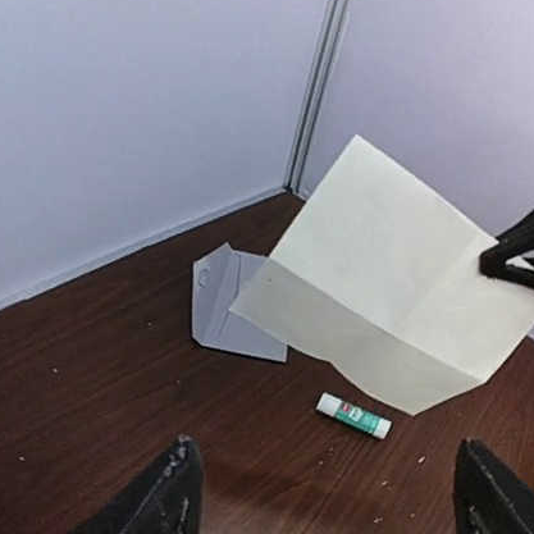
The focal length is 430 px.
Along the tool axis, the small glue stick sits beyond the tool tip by 296 millimetres.
